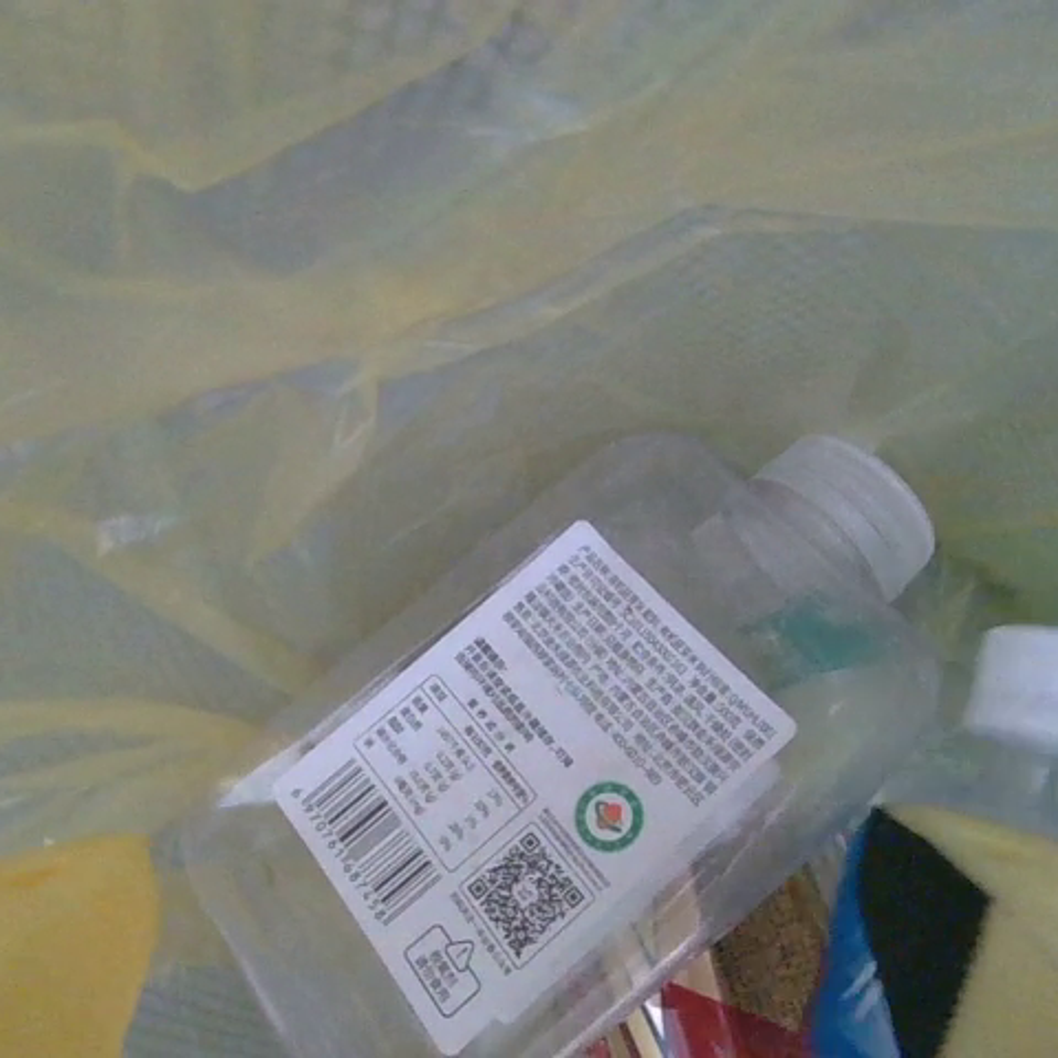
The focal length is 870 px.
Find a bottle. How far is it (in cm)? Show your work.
Pixel: (618, 726)
Edges: (271, 1019), (903, 482)
Size in the image = √((903 − 271)² + (1019 − 482)²) = 829 px
Physical size ≈ 16.3 cm
Distance = focal length × physical size ÷ size in the image = 870 × 16.3 ÷ 829 = 17.1 cm
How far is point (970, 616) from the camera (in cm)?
23.8
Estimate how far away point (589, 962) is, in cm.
15.0
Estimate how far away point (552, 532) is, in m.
0.179
